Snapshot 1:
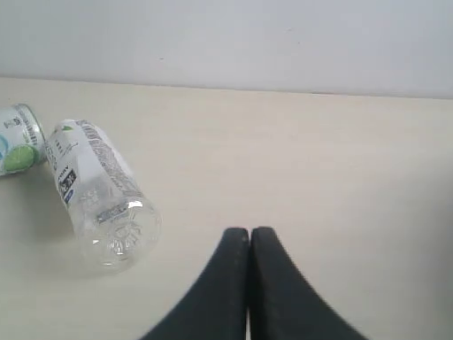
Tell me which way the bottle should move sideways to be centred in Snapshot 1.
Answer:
right
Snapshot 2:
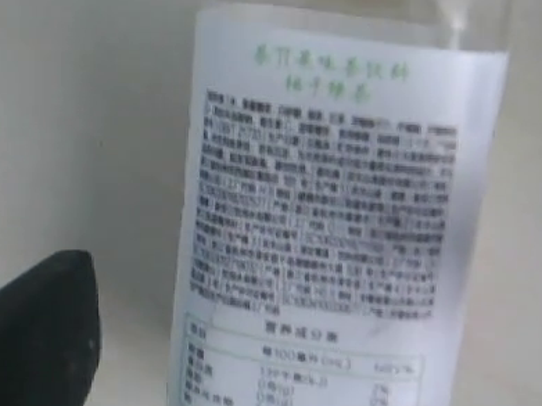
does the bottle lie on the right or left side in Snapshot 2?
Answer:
right
